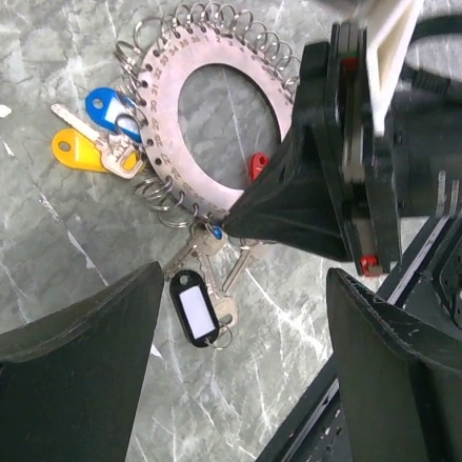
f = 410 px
Which way should I jog the tool to line it up with the blue key seen at (104,106), left or right?
left
How far in front of the tool tip does the blue key seen at (104,106) sit along the gripper's pointing direction, ignoring sideways offset? A rough figure will do. Say it as you would aloud.
eleven centimetres
How far are you from the bare silver key seen at (256,252)? Measure from the fingertips. A rough figure will do. Say it as you would aloud.
fourteen centimetres
